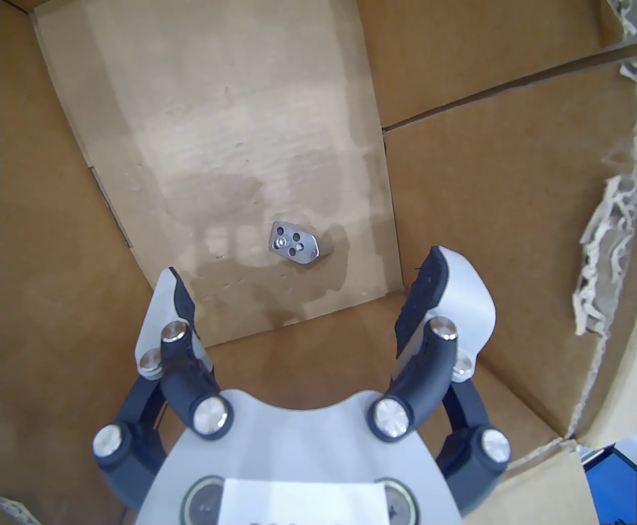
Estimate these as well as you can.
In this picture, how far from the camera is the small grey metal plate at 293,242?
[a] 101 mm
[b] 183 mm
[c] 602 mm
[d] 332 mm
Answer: b
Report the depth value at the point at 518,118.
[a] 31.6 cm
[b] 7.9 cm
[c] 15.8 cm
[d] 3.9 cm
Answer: b
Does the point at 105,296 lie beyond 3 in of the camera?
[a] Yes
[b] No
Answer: a
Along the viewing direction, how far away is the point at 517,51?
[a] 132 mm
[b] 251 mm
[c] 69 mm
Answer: c
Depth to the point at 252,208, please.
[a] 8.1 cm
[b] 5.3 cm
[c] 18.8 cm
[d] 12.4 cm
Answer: c
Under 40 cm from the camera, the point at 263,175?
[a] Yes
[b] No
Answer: a
